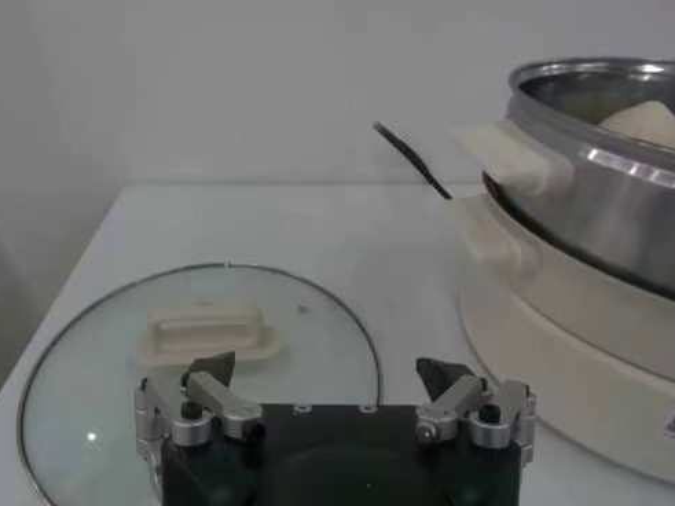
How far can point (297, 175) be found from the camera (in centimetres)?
65.7

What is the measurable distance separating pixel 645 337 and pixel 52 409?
0.402 metres

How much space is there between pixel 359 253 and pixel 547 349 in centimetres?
24.6

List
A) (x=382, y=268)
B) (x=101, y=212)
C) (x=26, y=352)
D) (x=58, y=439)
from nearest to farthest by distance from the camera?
1. (x=58, y=439)
2. (x=26, y=352)
3. (x=382, y=268)
4. (x=101, y=212)

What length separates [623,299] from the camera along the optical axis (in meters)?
0.281

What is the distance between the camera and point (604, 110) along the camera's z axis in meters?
0.423

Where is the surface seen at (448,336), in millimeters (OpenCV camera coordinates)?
(104, 78, 435)

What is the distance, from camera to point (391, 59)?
58.5 centimetres

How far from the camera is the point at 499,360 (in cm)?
37.7

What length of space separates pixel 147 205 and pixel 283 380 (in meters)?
0.343

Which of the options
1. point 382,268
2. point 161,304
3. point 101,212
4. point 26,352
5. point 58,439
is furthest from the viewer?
point 101,212

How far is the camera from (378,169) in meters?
0.672

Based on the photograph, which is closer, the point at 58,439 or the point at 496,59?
the point at 58,439

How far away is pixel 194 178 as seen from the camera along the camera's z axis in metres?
0.633

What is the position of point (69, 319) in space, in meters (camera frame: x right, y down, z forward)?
(-0.247, 0.061, 0.396)

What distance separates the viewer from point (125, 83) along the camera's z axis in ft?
1.806

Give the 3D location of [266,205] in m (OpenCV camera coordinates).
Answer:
(-0.097, -0.064, 0.604)

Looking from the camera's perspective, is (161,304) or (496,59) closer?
(161,304)

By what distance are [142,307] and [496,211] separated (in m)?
0.321

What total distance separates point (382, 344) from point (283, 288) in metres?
0.117

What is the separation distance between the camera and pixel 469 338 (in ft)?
1.382

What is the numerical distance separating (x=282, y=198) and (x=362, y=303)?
0.230m

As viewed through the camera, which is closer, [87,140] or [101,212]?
[87,140]
